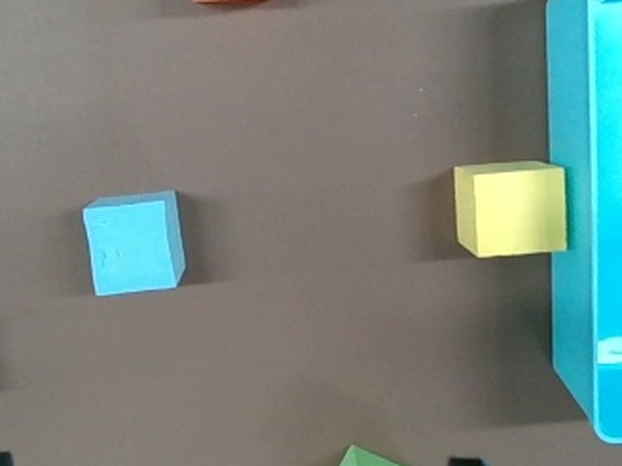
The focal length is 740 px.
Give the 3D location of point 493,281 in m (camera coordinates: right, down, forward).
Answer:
(0.145, 0.038, 0.590)

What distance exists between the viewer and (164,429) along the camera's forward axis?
1.963 ft

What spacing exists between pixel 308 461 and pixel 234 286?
0.16 metres

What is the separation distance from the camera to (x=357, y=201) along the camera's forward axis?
573 mm

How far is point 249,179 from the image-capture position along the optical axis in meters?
0.56

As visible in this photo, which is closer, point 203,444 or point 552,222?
point 552,222

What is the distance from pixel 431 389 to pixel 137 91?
1.088ft

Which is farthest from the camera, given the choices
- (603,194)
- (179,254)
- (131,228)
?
(603,194)

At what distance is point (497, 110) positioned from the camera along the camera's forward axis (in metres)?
0.56

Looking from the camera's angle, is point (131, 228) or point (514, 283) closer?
point (131, 228)

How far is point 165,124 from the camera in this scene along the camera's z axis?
21.81 inches

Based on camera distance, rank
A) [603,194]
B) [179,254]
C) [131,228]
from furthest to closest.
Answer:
[603,194] → [179,254] → [131,228]

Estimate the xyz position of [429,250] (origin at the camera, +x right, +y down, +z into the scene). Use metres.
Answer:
(0.093, 0.014, 0.582)

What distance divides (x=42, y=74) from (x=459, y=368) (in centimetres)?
40.0

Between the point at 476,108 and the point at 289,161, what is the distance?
14.9 centimetres

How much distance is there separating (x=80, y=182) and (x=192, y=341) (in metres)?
0.15

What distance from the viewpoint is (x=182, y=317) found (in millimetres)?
582

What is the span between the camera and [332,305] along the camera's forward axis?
0.59m

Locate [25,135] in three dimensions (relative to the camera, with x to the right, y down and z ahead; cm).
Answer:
(-21.8, -7.5, 55.0)

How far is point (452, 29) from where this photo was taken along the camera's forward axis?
1.810 feet

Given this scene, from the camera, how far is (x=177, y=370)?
0.59 meters

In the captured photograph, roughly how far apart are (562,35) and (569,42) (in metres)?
0.01

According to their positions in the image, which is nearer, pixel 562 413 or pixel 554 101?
pixel 554 101
